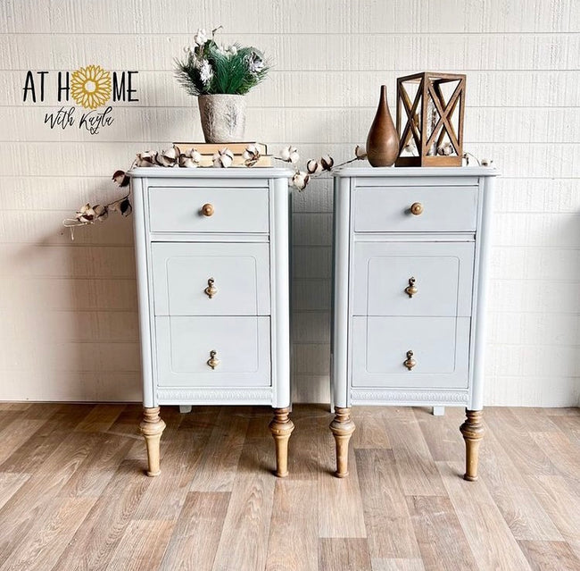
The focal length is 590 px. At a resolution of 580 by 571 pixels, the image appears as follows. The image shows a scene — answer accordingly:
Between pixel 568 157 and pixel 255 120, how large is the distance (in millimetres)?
1080

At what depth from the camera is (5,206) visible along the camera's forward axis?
6.98ft

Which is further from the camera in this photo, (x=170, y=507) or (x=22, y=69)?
(x=22, y=69)

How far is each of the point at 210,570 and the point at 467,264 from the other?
0.97 metres

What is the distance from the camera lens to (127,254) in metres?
2.15

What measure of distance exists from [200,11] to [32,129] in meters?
0.71

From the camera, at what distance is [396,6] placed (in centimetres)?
196

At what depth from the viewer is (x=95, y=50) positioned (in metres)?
2.01

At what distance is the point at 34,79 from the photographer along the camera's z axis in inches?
80.2

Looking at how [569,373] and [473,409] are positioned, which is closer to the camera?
[473,409]

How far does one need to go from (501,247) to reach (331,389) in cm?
78

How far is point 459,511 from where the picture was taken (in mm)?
1507

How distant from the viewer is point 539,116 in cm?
201

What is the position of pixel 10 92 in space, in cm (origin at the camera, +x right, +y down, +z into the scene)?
(-96, -66, 205)

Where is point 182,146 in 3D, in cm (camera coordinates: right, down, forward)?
(-30, -39, 166)

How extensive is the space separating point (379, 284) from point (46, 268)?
1.26m

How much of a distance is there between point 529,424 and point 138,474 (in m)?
1.30

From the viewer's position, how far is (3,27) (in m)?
2.01

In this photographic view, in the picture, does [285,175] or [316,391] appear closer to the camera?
[285,175]

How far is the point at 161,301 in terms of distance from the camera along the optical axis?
63.5 inches

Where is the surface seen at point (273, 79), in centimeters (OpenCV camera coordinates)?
(-6, -69, 201)
